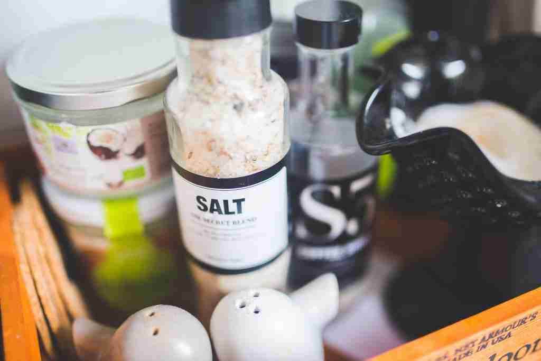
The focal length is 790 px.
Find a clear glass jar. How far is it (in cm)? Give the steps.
Position in the image: (228, 150)
Opposite edges: (222, 39), (237, 271)
Apparent span = √((237 - 222)² + (271 - 39)²) = 232 px
Physical span ≈ 12.0 cm
Distance = focal length × physical span / apparent span = 790 × 12.0 / 232 = 40.9 cm
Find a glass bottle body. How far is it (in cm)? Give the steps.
Position in the image: (328, 173)
Opposite edges: (325, 49), (341, 285)
Apparent span = √((341 - 325)² + (285 - 49)²) = 237 px
Physical span ≈ 14.9 cm
Distance = focal length × physical span / apparent span = 790 × 14.9 / 237 = 49.7 cm
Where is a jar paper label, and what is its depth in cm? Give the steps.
Position in the image: (102, 154)
Opposite edges: (34, 149), (169, 157)
Apparent span = √((169 - 34)² + (157 - 149)²) = 135 px
Physical span ≈ 7.8 cm
Distance = focal length × physical span / apparent span = 790 × 7.8 / 135 = 45.6 cm
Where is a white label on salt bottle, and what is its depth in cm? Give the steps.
Position in the image: (233, 218)
Opposite edges: (179, 213), (287, 222)
Apparent span = √((287 - 179)² + (222 - 213)²) = 108 px
Physical span ≈ 5.8 cm
Distance = focal length × physical span / apparent span = 790 × 5.8 / 108 = 42.4 cm
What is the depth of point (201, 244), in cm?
44.0
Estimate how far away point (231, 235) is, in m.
0.426
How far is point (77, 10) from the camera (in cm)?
52.5
